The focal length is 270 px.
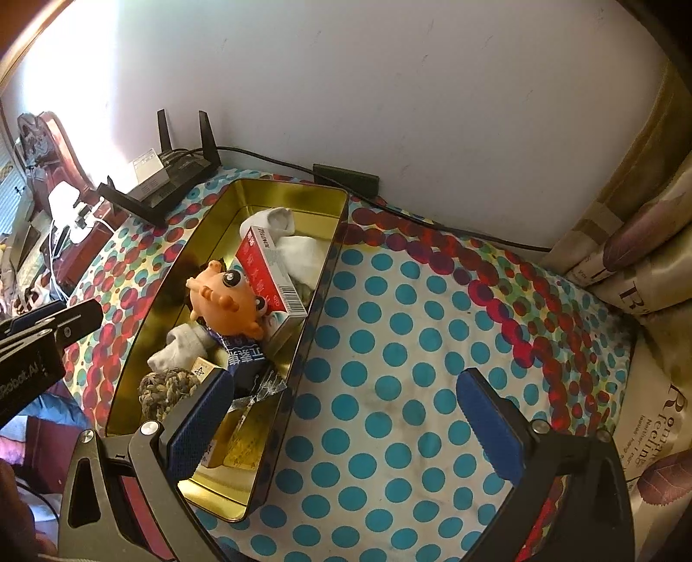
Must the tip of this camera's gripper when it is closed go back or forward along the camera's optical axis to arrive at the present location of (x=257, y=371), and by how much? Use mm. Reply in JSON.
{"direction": "forward", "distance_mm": 55}

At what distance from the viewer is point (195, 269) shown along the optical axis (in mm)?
268

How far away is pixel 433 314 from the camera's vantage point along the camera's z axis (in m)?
0.27

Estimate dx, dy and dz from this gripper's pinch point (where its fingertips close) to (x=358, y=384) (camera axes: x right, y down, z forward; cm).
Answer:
(1.1, 4.5, 10.4)

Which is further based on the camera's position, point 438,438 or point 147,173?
point 147,173

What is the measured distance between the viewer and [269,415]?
17.8cm

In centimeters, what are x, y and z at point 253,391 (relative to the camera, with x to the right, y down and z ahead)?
(-6.6, 6.9, 17.3)

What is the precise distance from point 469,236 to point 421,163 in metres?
0.12

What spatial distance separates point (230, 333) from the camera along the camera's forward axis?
18.1cm

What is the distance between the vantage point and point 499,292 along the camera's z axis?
286 millimetres

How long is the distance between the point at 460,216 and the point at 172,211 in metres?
0.43

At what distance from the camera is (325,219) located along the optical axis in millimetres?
324

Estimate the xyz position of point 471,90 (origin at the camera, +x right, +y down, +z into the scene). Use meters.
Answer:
(0.131, -0.213, 0.194)

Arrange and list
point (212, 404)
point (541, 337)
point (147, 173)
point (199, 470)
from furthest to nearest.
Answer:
point (147, 173), point (541, 337), point (199, 470), point (212, 404)

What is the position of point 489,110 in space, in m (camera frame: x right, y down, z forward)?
(0.153, -0.195, 0.203)

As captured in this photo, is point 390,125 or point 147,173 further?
point 147,173

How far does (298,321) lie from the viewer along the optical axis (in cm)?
19.9

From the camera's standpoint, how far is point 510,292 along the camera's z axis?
0.939 feet

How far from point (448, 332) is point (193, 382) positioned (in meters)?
0.24

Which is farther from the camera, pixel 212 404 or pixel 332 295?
pixel 332 295

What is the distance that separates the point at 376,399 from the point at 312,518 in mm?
128

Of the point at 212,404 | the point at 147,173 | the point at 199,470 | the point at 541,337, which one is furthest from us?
the point at 147,173

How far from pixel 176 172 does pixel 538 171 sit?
1.695 ft

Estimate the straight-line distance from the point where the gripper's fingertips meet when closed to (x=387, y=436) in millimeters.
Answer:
124

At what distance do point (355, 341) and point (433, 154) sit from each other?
0.776 feet

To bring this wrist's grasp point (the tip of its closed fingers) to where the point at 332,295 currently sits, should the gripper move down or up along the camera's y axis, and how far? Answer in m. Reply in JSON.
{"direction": "up", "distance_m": 0.035}

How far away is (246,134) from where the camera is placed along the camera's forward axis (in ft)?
1.13
